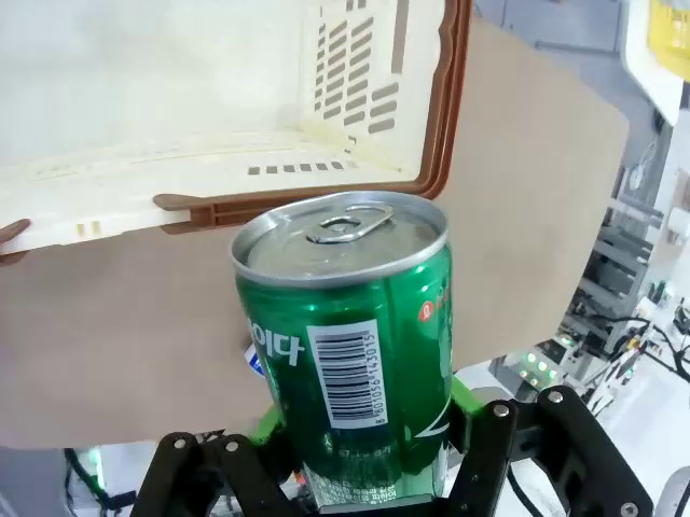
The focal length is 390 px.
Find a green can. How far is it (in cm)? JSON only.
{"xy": [343, 274], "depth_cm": 8.2}
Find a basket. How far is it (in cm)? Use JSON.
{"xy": [178, 115], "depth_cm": 30.4}
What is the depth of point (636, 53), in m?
0.63
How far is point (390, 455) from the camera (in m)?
0.10
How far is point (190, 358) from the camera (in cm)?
43.0
